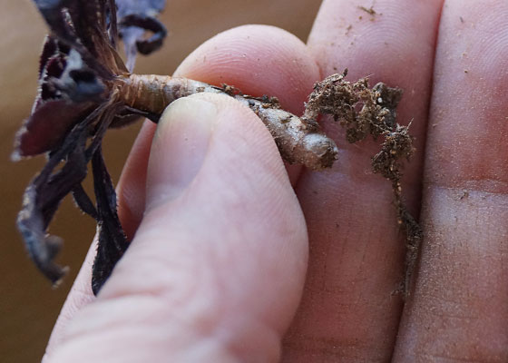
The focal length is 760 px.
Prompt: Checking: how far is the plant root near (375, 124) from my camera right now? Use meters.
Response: About 0.098 meters.

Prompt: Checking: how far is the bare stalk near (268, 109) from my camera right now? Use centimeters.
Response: Somewhere near 9.8 centimeters.

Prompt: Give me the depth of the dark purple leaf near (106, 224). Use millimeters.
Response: 93 millimeters from the camera.

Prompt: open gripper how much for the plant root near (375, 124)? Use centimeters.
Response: Just about 0.8 centimeters.

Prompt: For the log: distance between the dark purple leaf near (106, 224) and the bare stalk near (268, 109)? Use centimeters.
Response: 2.5 centimeters or so.

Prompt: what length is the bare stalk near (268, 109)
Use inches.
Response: close to 1.1 inches

